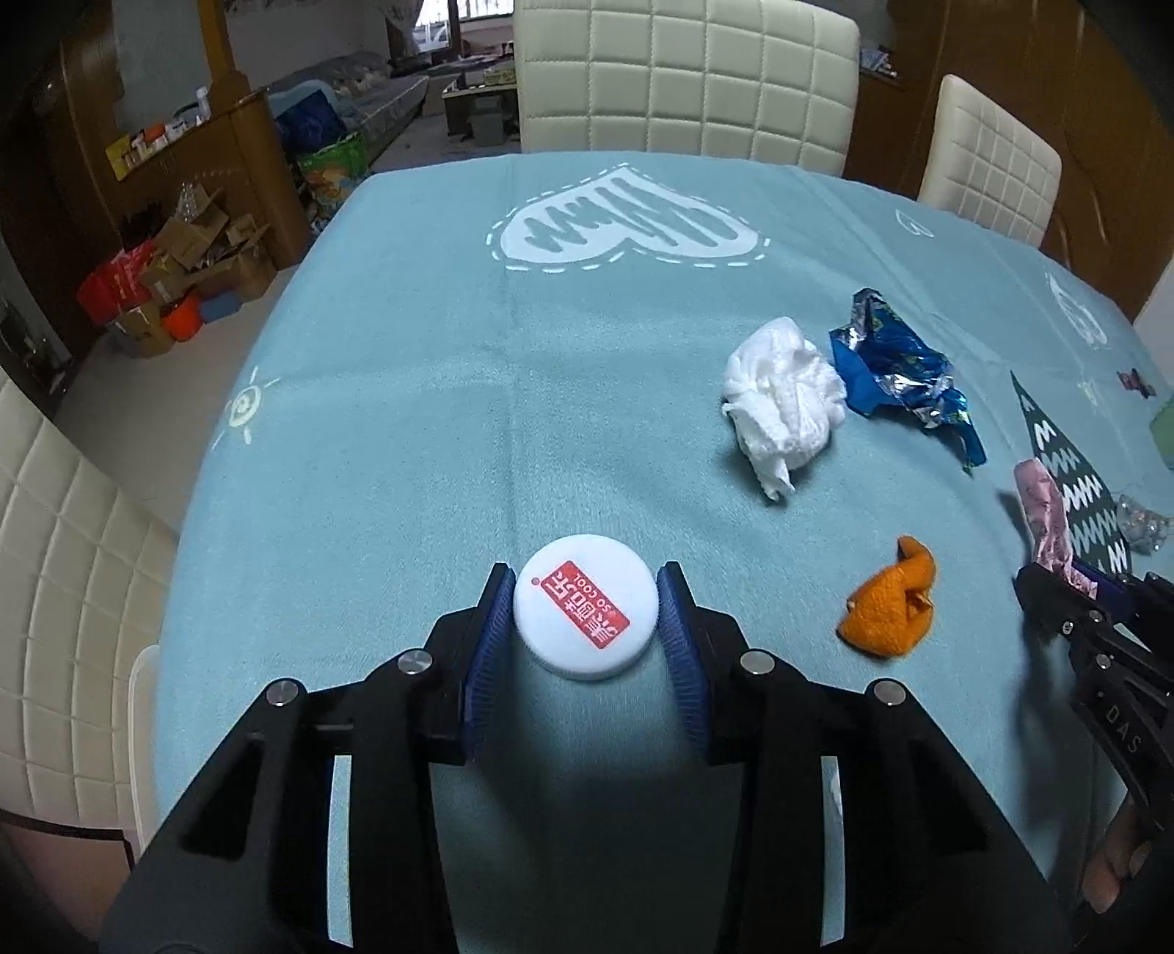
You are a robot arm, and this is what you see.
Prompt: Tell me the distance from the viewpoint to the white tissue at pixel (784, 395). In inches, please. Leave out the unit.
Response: 5.2

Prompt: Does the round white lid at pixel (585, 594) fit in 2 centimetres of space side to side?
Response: No

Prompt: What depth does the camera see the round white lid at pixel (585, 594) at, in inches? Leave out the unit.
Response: 4.5

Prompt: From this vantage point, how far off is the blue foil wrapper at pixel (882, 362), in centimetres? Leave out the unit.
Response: 15.7

